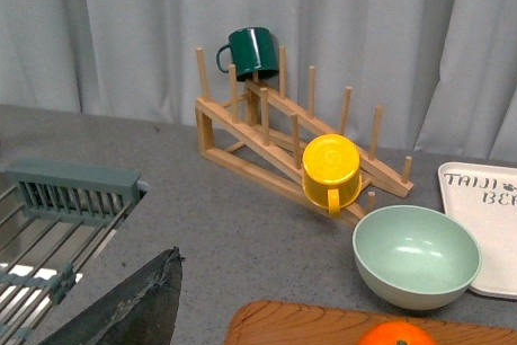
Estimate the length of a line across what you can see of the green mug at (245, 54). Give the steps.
Actual size ≈ 7.3 cm
Opposite edges: (243, 29), (248, 77)
Apparent size = √((248 − 243)² + (77 − 29)²) = 48 px
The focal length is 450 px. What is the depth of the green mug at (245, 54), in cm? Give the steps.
Distance from the camera = focal length × actual size / apparent size = 450 × 7.3 / 48 = 68.4 cm
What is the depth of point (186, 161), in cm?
70.8
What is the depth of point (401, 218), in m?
0.535
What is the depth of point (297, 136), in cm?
57.0
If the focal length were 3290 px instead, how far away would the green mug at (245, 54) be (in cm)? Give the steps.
Distance from the camera = focal length × actual size / apparent size = 3290 × 7.3 / 48 = 500.4 cm
